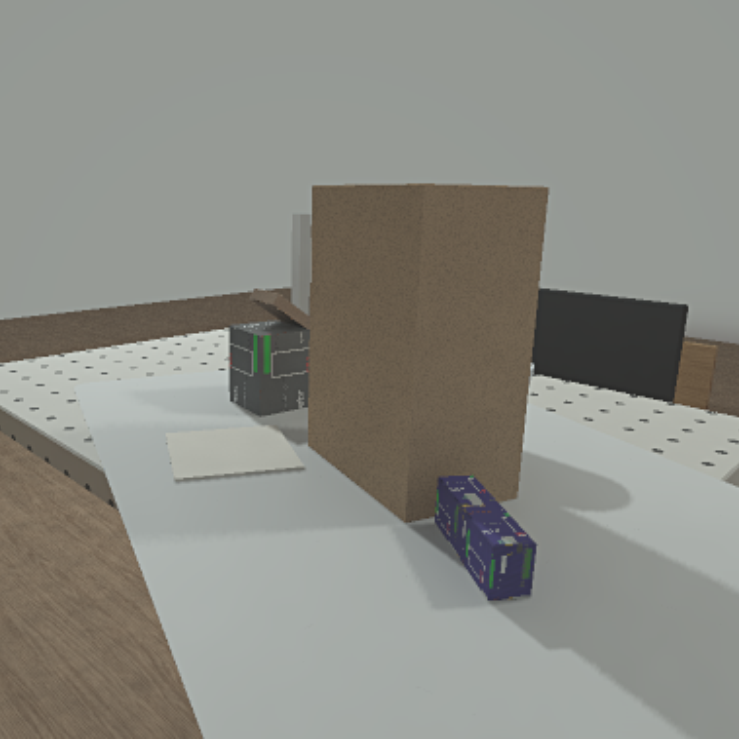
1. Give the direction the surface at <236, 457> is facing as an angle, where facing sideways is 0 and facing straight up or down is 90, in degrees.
Around 90°
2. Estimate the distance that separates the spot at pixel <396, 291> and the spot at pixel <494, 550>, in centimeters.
Around 17 cm
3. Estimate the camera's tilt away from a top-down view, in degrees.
Around 75°
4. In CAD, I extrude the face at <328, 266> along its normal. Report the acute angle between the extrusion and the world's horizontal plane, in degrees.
Around 0°
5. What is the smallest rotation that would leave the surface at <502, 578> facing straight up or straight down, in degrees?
Around 90°
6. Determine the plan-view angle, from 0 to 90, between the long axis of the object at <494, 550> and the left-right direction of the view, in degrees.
Around 77°
